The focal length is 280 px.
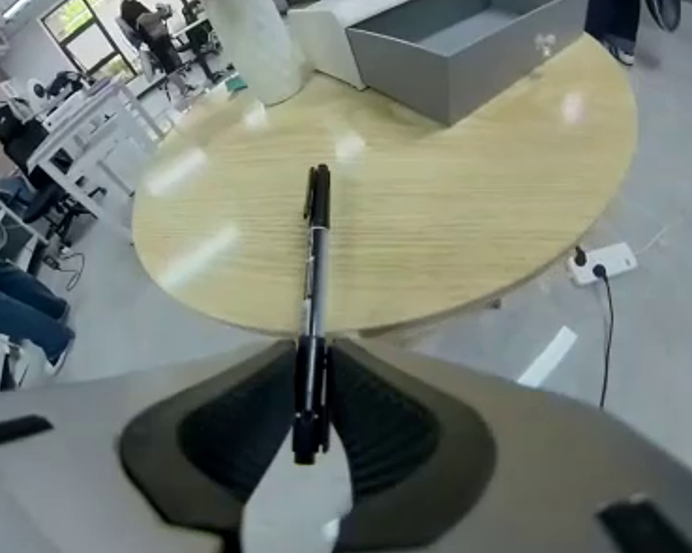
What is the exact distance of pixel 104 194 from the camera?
6.702 feet

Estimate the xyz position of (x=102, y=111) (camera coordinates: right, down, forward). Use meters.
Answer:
(-1.247, -0.777, 0.959)

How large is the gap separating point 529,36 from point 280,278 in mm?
268

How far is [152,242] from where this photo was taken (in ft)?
0.73

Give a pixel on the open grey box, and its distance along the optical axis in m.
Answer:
(466, 32), 0.238 m

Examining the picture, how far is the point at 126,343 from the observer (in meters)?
1.14

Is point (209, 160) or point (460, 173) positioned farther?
point (209, 160)

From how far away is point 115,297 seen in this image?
1319 mm

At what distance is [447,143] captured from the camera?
18.0 cm

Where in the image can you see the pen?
[312,267]

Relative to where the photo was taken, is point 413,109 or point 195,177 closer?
point 413,109

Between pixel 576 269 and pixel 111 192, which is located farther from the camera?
pixel 111 192

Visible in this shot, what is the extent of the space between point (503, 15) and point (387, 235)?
0.35m

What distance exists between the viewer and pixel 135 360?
1084 millimetres

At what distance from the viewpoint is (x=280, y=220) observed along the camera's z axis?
7.54 inches

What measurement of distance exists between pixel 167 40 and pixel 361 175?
3.88 meters

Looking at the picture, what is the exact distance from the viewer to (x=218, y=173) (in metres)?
0.25

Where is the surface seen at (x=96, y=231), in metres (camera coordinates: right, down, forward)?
(-1.978, -0.255, 1.748)

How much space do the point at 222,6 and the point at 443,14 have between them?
24.7cm
